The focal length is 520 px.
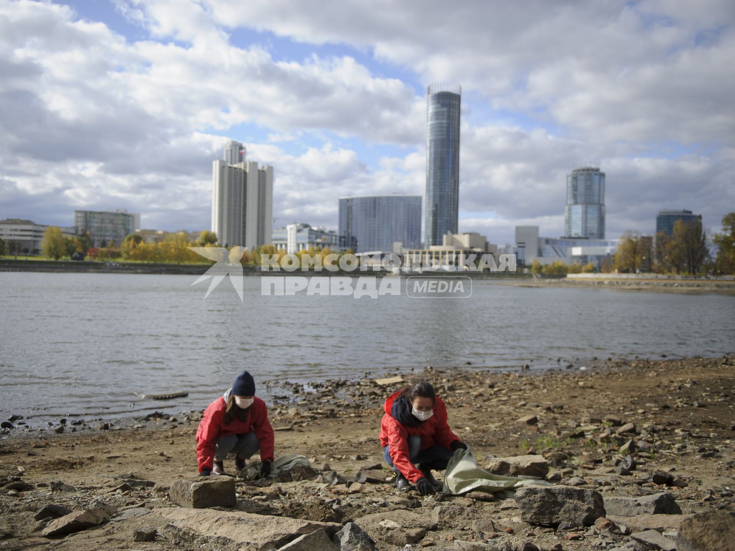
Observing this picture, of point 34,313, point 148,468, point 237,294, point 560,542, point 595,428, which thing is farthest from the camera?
point 237,294

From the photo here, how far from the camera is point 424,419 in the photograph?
606 cm

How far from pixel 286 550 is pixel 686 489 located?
5.19m

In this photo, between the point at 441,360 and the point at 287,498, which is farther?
the point at 441,360

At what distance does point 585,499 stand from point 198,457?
440 cm

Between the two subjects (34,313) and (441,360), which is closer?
(441,360)

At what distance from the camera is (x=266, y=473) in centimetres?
654

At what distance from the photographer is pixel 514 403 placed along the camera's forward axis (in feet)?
42.0

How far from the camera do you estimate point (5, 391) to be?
1323 cm

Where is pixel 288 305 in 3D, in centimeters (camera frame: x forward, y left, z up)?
(5092, 781, -295)

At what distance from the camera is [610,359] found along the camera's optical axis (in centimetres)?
2176

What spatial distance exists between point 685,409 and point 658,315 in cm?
3825

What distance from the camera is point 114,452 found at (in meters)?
8.64

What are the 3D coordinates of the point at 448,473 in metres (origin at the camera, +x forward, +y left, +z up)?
(6.05, -0.93, -2.29)

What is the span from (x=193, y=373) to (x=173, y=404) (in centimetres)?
400

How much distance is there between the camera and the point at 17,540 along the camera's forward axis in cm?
418

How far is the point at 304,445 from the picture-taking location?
362 inches

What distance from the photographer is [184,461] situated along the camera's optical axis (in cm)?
806

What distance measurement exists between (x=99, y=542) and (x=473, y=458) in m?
4.00

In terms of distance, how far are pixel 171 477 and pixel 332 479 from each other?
2.38 metres

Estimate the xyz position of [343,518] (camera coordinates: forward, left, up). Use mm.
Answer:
(4900, 230, -2291)

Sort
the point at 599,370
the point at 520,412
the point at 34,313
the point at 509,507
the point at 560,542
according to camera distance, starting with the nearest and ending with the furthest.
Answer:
1. the point at 560,542
2. the point at 509,507
3. the point at 520,412
4. the point at 599,370
5. the point at 34,313

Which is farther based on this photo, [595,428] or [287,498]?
[595,428]
